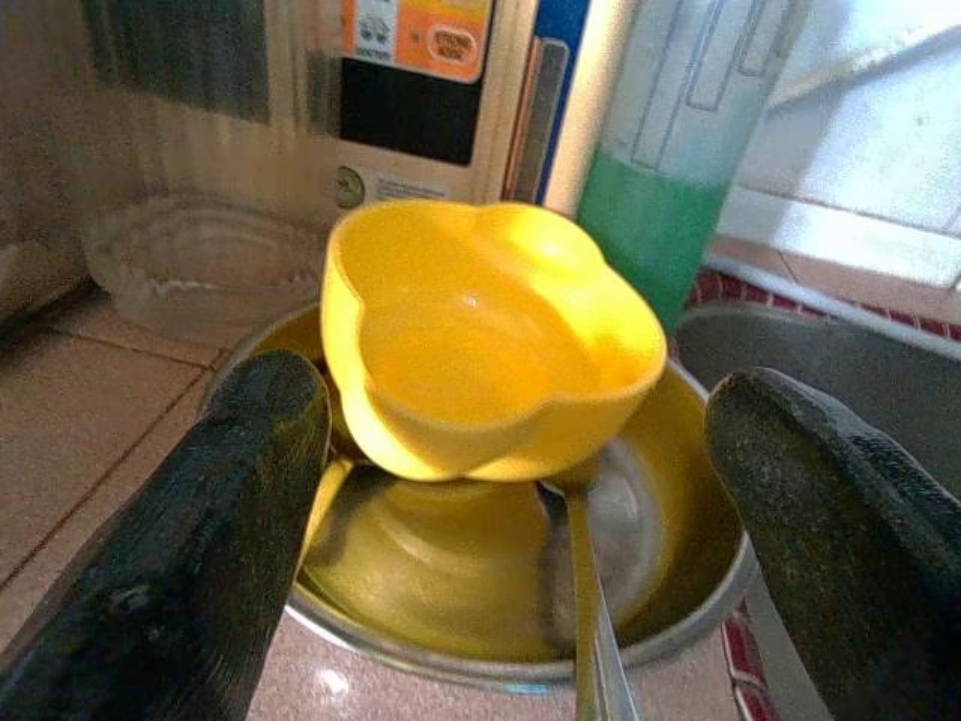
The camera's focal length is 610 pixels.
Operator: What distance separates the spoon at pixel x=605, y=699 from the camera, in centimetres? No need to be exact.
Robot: 12 centimetres from the camera.
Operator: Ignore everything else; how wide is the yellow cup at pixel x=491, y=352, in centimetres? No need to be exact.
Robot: Looks like 10 centimetres.
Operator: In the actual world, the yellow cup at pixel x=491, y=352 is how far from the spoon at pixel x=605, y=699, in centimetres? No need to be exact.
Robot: About 12 centimetres, straight-line.
